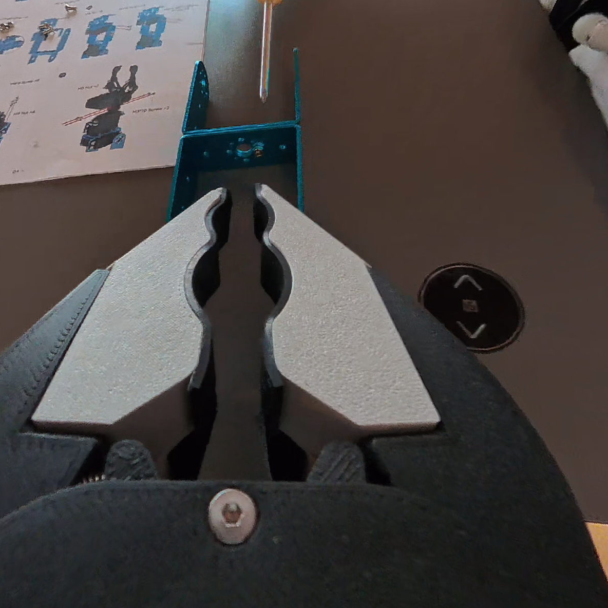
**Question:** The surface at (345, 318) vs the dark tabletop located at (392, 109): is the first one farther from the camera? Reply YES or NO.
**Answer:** NO

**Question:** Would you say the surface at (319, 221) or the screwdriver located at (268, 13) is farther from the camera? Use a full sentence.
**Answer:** Of the surface at (319, 221) and the screwdriver located at (268, 13), the one farther from the camera is the screwdriver located at (268, 13).

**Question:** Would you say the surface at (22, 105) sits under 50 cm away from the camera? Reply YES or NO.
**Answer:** YES

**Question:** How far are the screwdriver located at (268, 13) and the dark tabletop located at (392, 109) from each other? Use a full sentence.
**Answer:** Going straight from the screwdriver located at (268, 13) to the dark tabletop located at (392, 109) covers 9.8 cm.

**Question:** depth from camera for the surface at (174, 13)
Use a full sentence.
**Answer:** From where the picture was taken, the surface at (174, 13) is about 25.6 cm away.

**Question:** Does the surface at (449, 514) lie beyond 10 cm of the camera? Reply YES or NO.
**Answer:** NO

